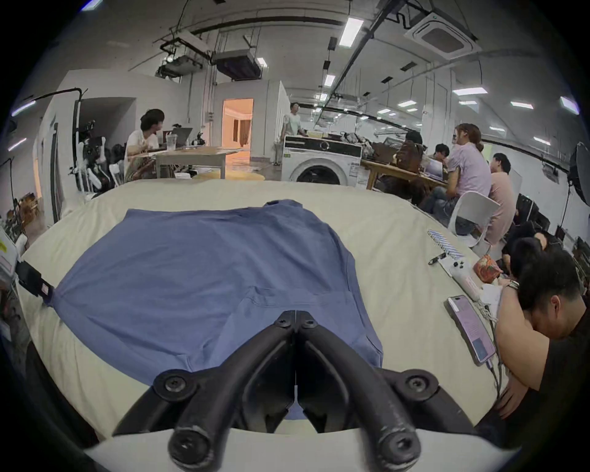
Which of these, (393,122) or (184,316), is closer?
(184,316)

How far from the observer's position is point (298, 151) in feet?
3.86

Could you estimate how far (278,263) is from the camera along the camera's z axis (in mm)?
317

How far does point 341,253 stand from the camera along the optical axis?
1.126ft

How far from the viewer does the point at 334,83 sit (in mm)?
5208

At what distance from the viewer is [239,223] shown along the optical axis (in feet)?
1.39

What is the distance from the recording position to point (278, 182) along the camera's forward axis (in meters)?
0.95

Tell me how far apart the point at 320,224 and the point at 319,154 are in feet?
3.06

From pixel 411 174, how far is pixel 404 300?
50.66 inches

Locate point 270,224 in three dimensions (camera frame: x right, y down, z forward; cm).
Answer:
(-5.9, -2.8, 41.4)

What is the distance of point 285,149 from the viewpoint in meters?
1.18

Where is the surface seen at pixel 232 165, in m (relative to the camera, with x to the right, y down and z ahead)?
(-1.919, -2.155, 4.854)

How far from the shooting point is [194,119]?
4.25 m

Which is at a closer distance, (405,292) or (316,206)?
(405,292)

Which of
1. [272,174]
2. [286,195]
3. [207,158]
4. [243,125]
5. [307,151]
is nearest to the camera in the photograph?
[286,195]

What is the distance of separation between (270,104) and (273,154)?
70.13 inches

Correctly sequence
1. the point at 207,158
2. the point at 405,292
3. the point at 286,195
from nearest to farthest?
the point at 405,292 < the point at 286,195 < the point at 207,158

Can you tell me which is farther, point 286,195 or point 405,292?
point 286,195

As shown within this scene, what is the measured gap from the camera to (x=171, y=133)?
1.05m

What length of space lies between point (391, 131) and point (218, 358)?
8.92 meters

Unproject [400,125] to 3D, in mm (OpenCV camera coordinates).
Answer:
(4778, -5014, 5960)

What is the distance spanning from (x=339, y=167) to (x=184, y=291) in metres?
1.26

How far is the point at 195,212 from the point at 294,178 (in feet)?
3.13
